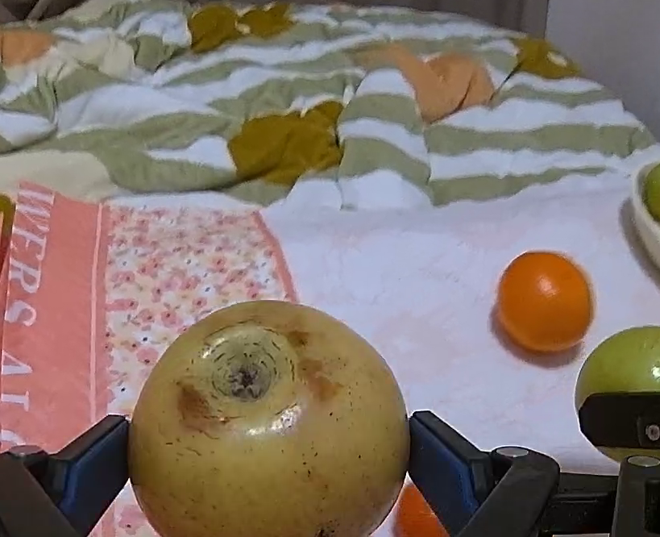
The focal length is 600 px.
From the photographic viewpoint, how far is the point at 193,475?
114 millimetres

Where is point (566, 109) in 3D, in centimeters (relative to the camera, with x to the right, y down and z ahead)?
(42.6, -28.3, 99.1)

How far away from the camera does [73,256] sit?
0.353m

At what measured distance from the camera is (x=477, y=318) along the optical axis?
1.146 feet

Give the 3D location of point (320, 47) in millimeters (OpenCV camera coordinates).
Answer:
(-12, -406, 1057)

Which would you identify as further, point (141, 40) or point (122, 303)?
point (141, 40)

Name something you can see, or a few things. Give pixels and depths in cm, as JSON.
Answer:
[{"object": "striped quilt", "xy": [124, 114], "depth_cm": 80.4}, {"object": "floral pink cloth", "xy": [188, 258], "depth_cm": 36.1}]

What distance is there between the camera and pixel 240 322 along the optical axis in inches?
5.23

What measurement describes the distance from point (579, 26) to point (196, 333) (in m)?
1.475

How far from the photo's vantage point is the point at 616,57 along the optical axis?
3.986ft

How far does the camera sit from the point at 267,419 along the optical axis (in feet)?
0.380

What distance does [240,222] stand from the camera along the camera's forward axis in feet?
1.366

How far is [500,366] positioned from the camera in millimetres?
323

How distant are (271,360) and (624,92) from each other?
1.356 meters

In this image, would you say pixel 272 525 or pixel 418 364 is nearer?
pixel 272 525

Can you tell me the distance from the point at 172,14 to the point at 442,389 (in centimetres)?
103.6

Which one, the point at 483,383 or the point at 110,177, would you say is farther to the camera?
the point at 110,177

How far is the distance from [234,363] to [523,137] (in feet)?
2.941
